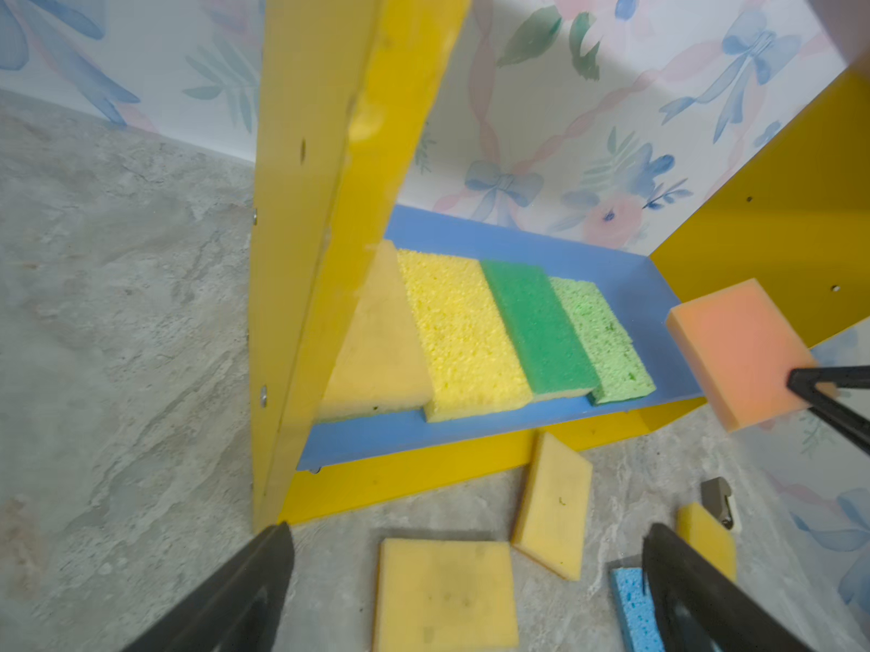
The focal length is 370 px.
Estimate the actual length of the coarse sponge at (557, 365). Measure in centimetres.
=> Roughly 11.6 centimeters.
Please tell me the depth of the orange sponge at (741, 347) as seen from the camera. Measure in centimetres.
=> Roughly 29.0 centimeters.
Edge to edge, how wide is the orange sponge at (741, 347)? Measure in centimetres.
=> Roughly 8.8 centimeters.
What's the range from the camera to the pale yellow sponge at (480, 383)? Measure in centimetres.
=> Roughly 23.2 centimeters.
